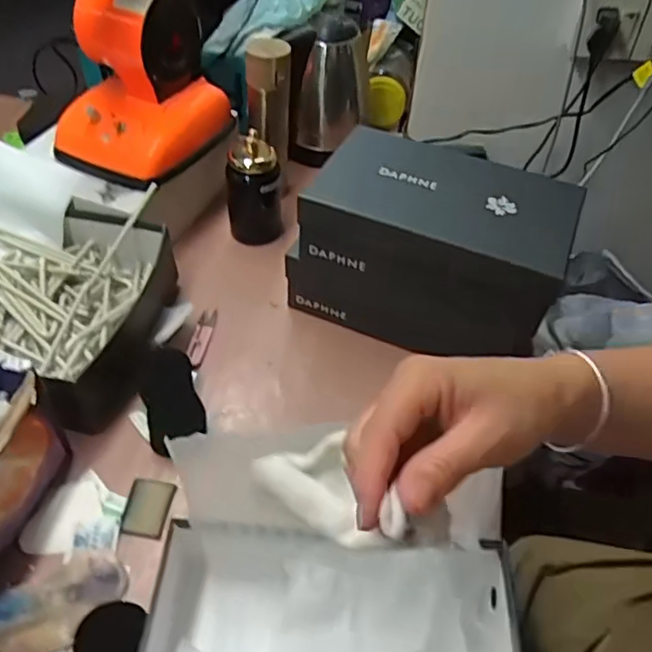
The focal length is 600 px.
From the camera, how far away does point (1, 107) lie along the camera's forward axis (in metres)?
1.159

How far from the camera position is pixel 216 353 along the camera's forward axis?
0.769 meters

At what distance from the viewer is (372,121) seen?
108.4cm

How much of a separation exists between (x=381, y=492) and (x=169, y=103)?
75.2 cm

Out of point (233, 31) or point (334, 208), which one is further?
point (233, 31)

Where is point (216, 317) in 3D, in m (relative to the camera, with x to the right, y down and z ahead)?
(-0.147, -0.011, 0.803)

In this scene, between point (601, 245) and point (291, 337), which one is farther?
point (601, 245)

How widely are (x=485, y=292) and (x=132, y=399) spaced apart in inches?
16.44

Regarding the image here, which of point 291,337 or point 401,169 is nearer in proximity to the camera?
point 401,169

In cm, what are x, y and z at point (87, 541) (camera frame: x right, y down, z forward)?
(-23.4, 21.1, 58.7)

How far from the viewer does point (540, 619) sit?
0.546 meters

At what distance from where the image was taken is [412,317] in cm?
72.2

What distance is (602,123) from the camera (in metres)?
0.942

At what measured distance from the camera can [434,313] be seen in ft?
2.293

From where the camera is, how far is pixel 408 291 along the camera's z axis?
2.289ft

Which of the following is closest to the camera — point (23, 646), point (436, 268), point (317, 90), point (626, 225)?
point (23, 646)

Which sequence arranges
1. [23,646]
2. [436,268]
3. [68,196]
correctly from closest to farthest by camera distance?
[23,646] < [436,268] < [68,196]

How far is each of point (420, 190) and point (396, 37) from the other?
61.2 centimetres

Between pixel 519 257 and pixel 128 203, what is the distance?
48.8cm

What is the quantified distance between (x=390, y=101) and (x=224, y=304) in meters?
0.540

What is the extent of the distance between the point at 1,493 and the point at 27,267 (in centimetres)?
31.8

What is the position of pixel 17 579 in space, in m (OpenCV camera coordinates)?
(-0.296, 0.243, 0.573)

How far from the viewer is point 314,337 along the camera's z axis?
80.0 cm
